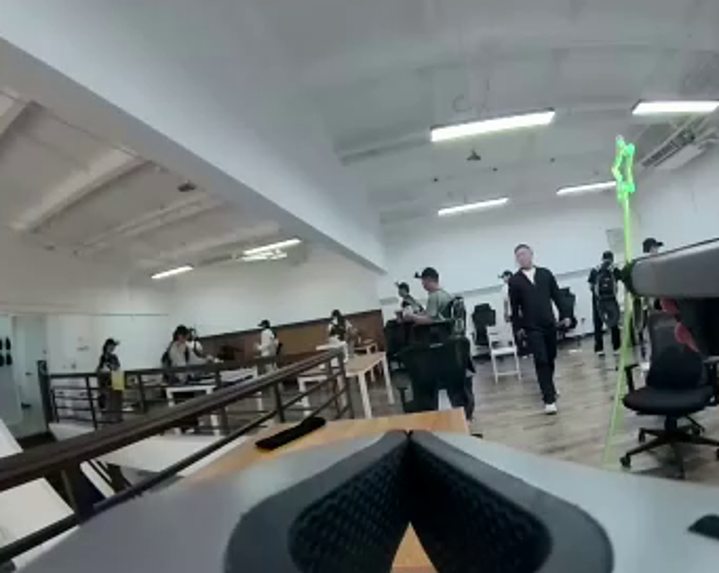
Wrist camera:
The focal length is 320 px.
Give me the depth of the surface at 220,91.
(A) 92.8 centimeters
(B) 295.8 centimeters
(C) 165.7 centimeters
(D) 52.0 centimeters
(C)
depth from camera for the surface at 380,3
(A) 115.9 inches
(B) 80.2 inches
(B)
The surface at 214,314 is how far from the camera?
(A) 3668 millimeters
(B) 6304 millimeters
(B)
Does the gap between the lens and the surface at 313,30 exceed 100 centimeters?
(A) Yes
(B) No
(A)
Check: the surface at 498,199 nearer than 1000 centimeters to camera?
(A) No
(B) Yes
(B)
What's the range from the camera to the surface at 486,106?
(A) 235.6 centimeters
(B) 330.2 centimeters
(B)
